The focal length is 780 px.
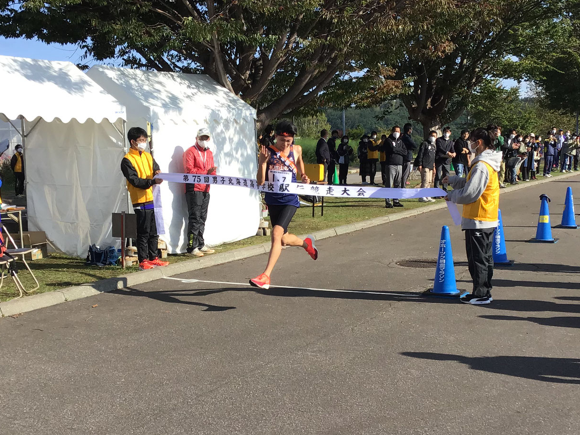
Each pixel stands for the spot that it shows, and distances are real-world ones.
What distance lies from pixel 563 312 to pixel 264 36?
818cm

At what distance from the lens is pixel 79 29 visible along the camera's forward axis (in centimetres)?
1586

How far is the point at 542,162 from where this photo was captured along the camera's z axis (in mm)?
43845

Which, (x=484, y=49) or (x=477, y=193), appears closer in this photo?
(x=477, y=193)

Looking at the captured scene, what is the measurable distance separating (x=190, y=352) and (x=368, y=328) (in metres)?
1.85

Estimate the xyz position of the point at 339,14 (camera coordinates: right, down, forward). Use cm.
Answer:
(96, -396, 1547)

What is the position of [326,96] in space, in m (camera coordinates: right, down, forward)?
(0.91, -3.06, 20.01)

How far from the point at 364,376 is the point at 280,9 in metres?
9.41

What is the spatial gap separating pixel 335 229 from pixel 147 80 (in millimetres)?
4847

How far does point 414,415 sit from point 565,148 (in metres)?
34.3

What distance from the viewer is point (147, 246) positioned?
11471mm

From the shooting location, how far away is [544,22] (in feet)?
107

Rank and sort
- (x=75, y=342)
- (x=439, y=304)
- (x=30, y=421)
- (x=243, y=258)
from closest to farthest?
(x=30, y=421) → (x=75, y=342) → (x=439, y=304) → (x=243, y=258)

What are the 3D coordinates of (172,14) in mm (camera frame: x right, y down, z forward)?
(-2326, -4000, 15566)

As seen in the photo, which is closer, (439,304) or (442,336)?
(442,336)

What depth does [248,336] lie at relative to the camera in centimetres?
736

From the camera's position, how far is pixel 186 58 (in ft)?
55.5

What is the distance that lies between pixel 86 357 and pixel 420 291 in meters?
4.43

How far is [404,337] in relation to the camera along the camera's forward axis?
7275mm

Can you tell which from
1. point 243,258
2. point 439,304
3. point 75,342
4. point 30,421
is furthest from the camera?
point 243,258

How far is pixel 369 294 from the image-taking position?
9454 millimetres

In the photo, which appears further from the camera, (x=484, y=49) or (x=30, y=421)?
(x=484, y=49)

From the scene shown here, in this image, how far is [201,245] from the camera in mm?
12866
